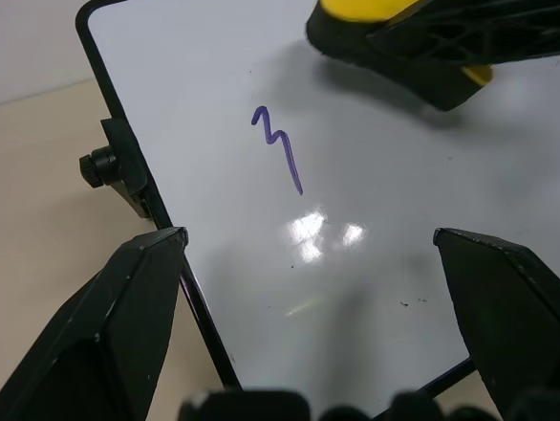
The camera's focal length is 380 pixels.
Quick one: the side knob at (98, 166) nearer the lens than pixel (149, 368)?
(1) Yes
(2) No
2
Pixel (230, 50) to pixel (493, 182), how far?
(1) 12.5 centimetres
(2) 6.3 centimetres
1
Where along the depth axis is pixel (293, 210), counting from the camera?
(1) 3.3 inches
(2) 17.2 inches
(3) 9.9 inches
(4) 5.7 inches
4
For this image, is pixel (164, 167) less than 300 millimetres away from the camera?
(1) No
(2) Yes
2
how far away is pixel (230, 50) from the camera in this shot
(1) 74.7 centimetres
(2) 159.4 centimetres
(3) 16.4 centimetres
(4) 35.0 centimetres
3
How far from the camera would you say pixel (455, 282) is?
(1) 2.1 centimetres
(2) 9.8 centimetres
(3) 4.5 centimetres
2
